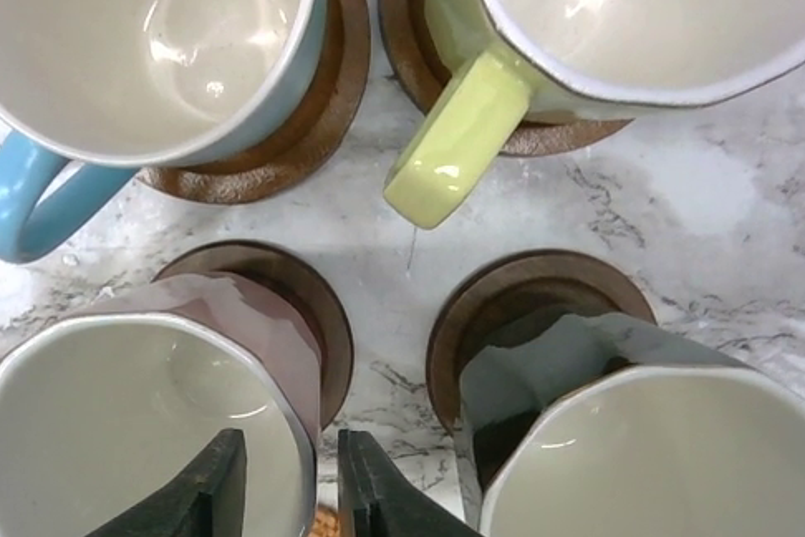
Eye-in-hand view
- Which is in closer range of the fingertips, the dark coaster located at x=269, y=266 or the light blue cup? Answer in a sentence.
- Between the dark coaster located at x=269, y=266 and the light blue cup, my fingertips are closest to the dark coaster.
